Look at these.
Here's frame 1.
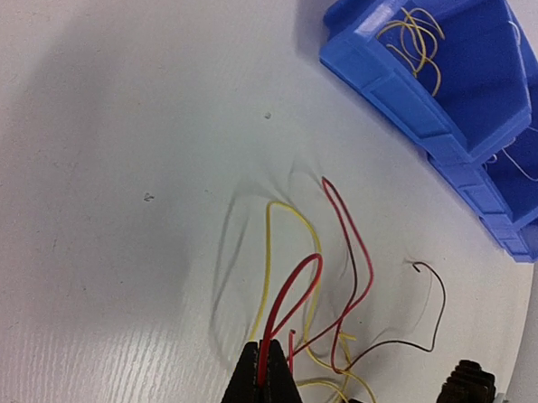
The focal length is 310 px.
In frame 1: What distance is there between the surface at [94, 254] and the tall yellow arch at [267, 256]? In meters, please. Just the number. 0.097
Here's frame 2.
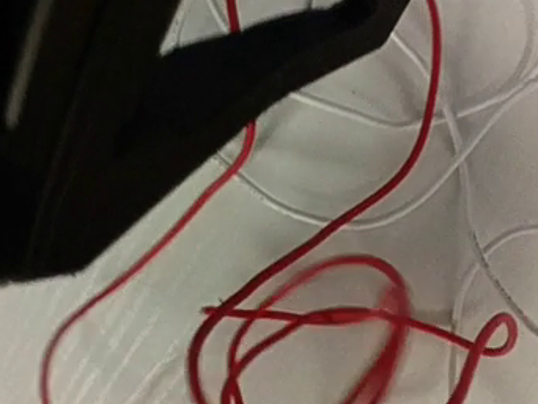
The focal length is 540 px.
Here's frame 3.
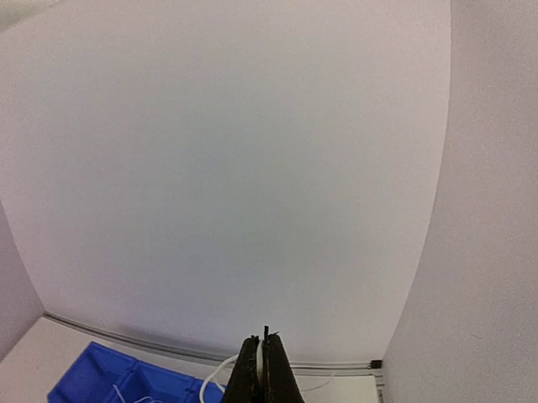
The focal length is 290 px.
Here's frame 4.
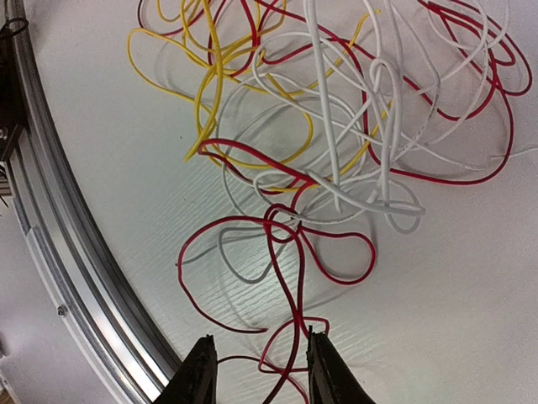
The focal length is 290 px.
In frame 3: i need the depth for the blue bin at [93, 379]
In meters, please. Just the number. 0.573
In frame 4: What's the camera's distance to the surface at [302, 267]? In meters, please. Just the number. 0.154
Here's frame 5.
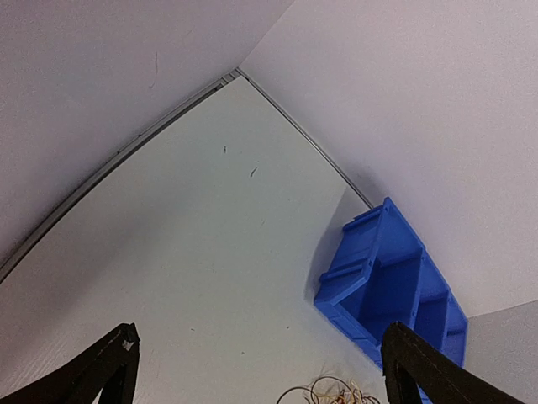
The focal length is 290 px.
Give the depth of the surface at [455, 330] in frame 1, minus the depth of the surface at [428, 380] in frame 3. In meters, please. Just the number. -0.076
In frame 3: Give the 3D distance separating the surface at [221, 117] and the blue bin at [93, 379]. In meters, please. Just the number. 0.726
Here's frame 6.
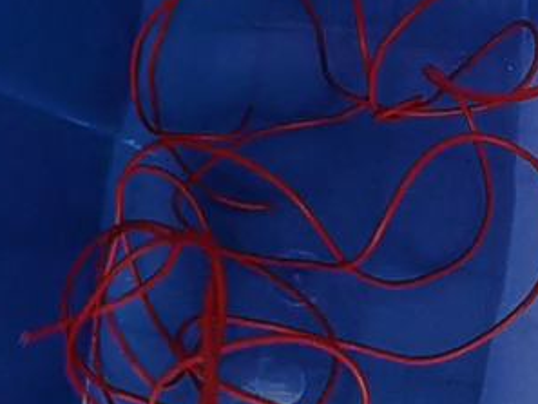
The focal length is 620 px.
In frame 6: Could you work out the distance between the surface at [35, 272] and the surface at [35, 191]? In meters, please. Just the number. 0.022
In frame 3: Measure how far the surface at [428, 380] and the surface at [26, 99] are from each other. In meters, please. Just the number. 1.008
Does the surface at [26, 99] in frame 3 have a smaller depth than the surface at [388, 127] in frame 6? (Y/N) N.
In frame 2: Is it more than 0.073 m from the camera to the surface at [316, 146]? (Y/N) Y.
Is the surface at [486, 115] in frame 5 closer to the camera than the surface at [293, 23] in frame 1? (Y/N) N.
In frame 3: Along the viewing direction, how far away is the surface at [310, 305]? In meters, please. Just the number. 0.625
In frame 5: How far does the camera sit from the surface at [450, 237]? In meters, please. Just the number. 0.659
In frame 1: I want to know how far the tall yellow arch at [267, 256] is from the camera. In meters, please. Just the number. 0.181
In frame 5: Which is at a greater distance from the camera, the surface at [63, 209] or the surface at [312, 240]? surface at [312, 240]
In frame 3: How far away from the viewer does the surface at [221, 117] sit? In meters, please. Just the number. 0.482
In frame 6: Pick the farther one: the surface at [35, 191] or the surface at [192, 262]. surface at [192, 262]
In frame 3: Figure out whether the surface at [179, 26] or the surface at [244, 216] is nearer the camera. surface at [179, 26]
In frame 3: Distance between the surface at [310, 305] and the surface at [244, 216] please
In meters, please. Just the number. 0.262
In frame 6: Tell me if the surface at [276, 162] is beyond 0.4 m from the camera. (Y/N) N.
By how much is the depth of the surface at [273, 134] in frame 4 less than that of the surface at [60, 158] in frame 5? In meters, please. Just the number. 0.066
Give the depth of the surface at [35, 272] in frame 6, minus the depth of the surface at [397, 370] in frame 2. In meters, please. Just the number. 0.038
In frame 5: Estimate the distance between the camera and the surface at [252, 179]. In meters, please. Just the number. 0.486
